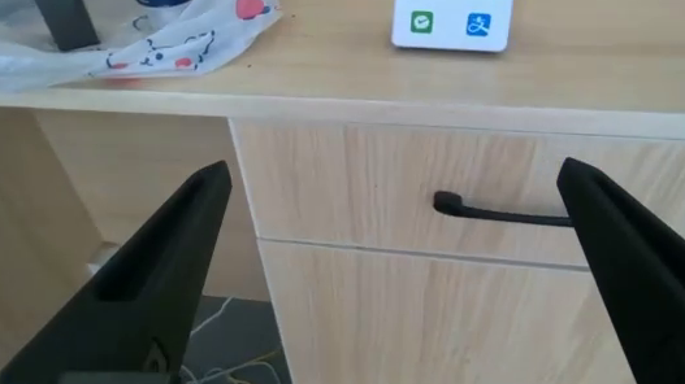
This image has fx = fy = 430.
what depth is the drawer at x=498, y=210 at
I need it in centimeters.
Answer:
34.8 cm
what depth is the spot at pixel x=57, y=142 at
I need it in centimeters.
Answer:
103.6 cm
what depth is the spot at pixel x=494, y=193 at
I need it in centimeters.
Answer:
33.7 cm
what depth is the spot at pixel x=298, y=171 at
I need it in centimeters.
Answer:
35.3 cm
what depth is the scanner at x=454, y=12 at
I need it in centimeters.
Answer:
33.7 cm
what depth is the spot at pixel x=204, y=75 at
I need it in centimeters.
Answer:
34.3 cm
